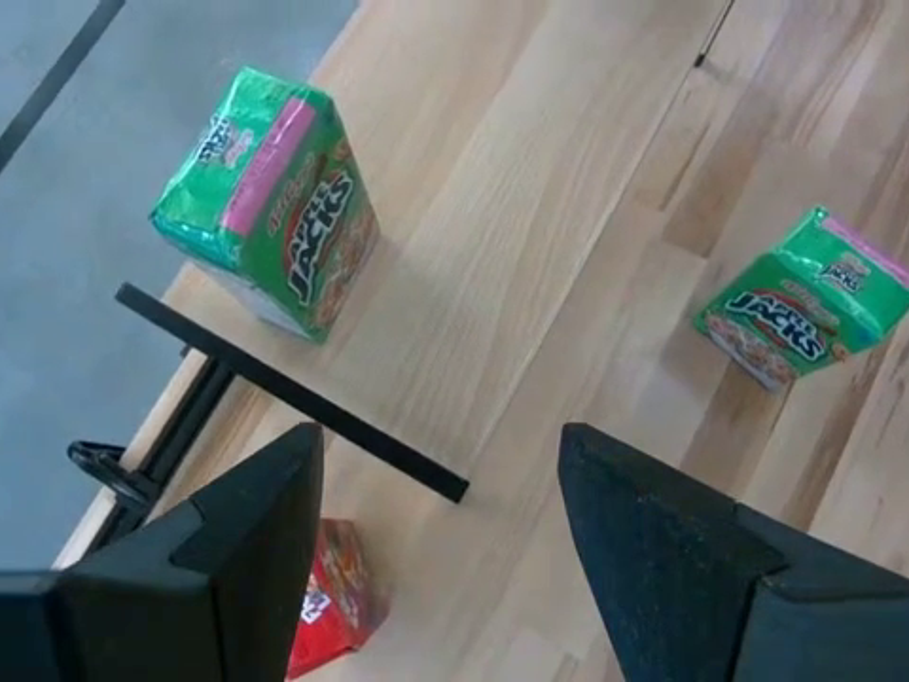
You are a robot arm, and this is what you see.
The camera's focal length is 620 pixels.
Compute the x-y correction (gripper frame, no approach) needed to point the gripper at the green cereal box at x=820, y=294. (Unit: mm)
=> 218 millimetres right; 30 millimetres down
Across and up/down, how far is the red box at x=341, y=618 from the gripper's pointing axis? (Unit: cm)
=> 3.8 centimetres left; 18.7 centimetres down
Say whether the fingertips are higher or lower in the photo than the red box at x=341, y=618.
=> Higher
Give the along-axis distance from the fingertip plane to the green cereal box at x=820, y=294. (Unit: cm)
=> About 22.0 centimetres
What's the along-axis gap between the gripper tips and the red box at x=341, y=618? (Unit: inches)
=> About 6.1 inches
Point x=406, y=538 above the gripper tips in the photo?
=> No
